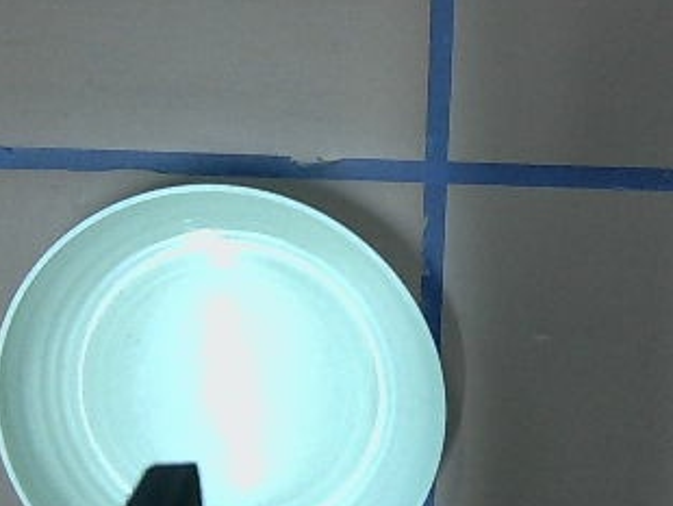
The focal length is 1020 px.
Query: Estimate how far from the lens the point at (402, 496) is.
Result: approximately 45.3 centimetres
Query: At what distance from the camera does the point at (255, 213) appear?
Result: approximately 44.0 centimetres
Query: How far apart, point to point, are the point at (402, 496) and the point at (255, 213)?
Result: approximately 14.1 centimetres
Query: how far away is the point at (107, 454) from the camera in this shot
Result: approximately 48.1 centimetres
